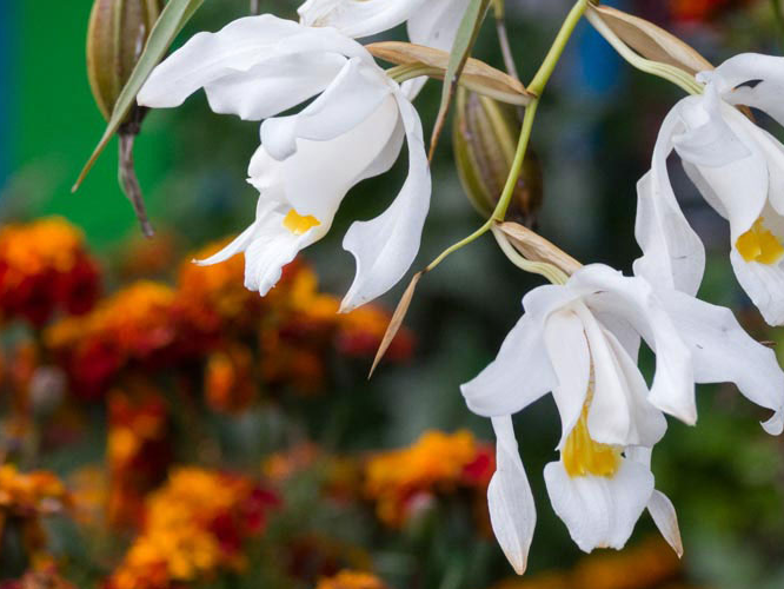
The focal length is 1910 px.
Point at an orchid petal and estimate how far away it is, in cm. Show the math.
Location: (251, 65)
Edges: (143, 85), (360, 48)
Span in pixels = √((360 - 143)² + (85 - 48)²) = 220 px
Real span ≈ 4.7 cm
Distance from the camera = focal length × real span / span in pixels = 1910 × 4.7 / 220 = 40.8 cm
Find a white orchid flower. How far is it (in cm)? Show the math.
Location: (608, 399)
Edges: (492, 527), (701, 300)
Span in pixels = √((701 - 492)² + (527 - 300)²) = 309 px
Real span ≈ 6.5 cm
Distance from the camera = focal length × real span / span in pixels = 1910 × 6.5 / 309 = 40.2 cm
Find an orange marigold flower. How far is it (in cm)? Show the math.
Location: (121, 336)
Edges: (58, 359), (183, 318)
Span in pixels = √((183 - 58)² + (359 - 318)²) = 132 px
Real span ≈ 5.3 cm
Distance from the camera = focal length × real span / span in pixels = 1910 × 5.3 / 132 = 76.7 cm
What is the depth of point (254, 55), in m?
0.408
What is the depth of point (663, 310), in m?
0.387
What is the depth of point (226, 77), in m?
0.408
